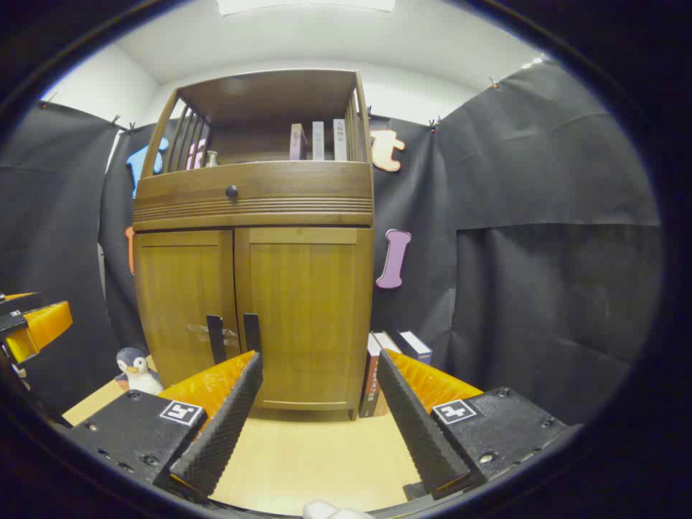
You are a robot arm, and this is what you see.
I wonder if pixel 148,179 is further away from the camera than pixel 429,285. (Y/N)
N.
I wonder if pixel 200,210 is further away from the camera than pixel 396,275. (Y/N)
N.
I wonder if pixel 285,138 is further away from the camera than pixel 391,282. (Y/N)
N.
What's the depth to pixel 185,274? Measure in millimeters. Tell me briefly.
Approximately 398 mm.
